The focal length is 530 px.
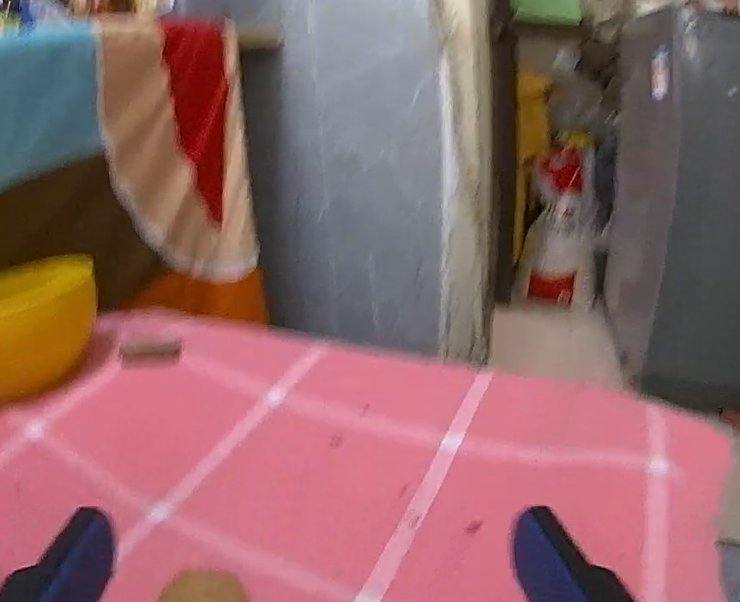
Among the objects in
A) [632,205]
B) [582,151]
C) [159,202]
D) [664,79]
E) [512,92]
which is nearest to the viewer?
[159,202]

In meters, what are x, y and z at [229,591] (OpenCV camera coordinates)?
(-0.050, 0.105, 0.165)

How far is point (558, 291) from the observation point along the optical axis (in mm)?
1515

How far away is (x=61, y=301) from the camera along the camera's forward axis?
0.898ft

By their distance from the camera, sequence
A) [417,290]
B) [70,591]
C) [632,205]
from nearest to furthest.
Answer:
[70,591]
[417,290]
[632,205]

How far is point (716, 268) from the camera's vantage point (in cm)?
87.9

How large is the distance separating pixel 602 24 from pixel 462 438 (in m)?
1.64

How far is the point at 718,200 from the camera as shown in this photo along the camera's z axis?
0.83 meters

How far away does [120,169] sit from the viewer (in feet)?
1.37

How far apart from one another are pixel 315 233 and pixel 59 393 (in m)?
0.48

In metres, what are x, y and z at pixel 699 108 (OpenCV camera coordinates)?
(0.603, -0.367, 0.777)

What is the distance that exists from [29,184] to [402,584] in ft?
1.23

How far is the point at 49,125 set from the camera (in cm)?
33.2

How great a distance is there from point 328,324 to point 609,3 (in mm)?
1463

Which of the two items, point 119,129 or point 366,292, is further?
point 366,292

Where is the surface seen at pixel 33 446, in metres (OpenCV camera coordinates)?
(-0.182, 0.075, 0.236)

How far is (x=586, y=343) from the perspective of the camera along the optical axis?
1.33m

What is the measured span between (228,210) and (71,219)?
0.19 m

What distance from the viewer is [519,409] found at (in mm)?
273

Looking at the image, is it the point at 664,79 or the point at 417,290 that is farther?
the point at 664,79

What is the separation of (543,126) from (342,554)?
1.47m

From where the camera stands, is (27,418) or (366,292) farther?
(366,292)

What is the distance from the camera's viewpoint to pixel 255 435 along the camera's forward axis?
264mm
